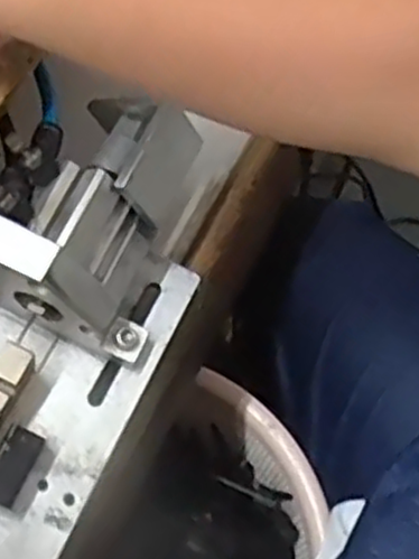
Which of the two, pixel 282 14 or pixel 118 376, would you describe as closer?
pixel 282 14

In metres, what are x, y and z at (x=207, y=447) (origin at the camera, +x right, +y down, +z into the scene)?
(-0.001, 0.139, 0.658)

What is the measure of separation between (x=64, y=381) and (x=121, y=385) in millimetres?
30

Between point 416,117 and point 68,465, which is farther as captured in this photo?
point 68,465

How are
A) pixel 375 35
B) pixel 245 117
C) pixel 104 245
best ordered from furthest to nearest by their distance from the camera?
pixel 104 245, pixel 245 117, pixel 375 35

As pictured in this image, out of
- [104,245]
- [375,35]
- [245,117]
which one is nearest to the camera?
[375,35]

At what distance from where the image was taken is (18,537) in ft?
1.25

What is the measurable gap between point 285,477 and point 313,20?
399mm

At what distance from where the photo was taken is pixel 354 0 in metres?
0.31

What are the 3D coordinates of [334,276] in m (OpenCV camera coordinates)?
(0.101, -0.003, 0.642)

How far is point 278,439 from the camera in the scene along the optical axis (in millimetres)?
615

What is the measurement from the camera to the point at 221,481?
24.02 inches

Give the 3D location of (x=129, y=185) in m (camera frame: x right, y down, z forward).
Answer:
(-0.039, -0.046, 0.390)

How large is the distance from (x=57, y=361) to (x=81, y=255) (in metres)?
0.07

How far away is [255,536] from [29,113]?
0.36m

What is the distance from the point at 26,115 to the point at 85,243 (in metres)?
0.09

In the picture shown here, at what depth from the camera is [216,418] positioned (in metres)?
0.65

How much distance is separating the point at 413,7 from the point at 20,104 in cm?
20.9

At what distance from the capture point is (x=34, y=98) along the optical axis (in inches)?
16.43

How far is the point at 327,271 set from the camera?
2.122 feet

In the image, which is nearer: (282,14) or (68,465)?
(282,14)

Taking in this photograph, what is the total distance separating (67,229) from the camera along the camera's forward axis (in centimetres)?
37.1

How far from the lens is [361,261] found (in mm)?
654
